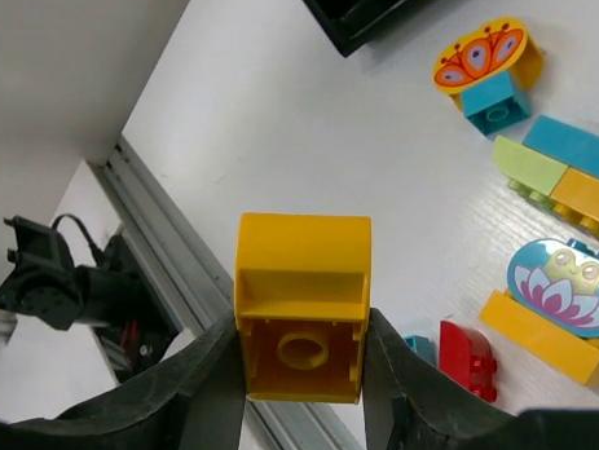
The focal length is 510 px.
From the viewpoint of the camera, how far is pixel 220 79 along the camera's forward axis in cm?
58.1

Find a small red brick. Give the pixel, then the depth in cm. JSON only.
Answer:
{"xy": [468, 358], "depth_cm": 27.1}

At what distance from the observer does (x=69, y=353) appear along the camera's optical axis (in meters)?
0.664

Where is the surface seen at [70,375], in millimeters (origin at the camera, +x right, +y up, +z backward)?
(-291, -192, -646)

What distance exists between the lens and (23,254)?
462mm

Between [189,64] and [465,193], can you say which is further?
[189,64]

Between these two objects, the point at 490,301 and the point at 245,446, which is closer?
the point at 490,301

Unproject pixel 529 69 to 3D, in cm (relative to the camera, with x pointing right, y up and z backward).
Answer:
(14.2, 9.6, -31.1)

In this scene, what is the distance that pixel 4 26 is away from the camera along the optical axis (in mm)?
646

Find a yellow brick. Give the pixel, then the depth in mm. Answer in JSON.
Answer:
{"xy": [303, 316], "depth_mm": 125}

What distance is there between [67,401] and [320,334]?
60.9cm

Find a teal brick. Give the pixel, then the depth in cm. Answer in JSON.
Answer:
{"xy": [496, 100], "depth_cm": 30.2}

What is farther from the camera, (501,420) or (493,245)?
(493,245)

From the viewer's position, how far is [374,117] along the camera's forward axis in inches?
16.04

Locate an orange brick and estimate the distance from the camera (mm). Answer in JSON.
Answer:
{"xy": [546, 339], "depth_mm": 246}

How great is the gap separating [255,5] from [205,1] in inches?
4.56

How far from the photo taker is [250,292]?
0.128 meters

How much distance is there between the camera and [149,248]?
603mm

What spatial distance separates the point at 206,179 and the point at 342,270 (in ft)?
1.461

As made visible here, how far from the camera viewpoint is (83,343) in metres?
0.642

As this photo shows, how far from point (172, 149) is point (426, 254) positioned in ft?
1.239
